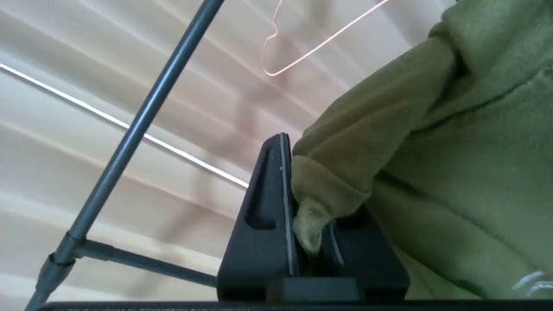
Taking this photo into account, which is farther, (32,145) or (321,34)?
(321,34)

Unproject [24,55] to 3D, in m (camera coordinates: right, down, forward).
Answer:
(-0.424, -0.168, 0.478)

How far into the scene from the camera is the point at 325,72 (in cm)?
74.6

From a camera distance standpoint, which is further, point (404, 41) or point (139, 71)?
point (404, 41)

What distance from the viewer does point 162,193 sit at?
636 millimetres

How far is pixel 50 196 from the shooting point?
1.818 ft

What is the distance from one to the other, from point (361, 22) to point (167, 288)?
847mm

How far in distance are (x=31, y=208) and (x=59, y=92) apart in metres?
0.233

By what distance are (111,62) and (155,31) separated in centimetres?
10.3

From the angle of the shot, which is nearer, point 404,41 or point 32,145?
point 32,145

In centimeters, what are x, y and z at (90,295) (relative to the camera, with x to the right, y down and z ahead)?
(-41.7, 32.1, 63.5)

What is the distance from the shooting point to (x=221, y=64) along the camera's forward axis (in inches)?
24.53

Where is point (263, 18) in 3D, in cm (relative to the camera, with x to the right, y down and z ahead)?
(-2.1, -30.7, 63.5)

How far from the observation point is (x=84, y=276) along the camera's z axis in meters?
0.612

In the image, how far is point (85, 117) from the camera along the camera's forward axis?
21.22 inches

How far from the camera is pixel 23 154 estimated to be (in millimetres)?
514

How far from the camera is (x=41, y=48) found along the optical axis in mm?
484

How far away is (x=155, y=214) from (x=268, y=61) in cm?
44.5

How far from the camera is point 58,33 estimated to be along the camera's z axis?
19.17 inches

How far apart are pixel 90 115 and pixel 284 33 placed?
17.83 inches

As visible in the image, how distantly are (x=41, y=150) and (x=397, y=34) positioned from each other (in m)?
0.895
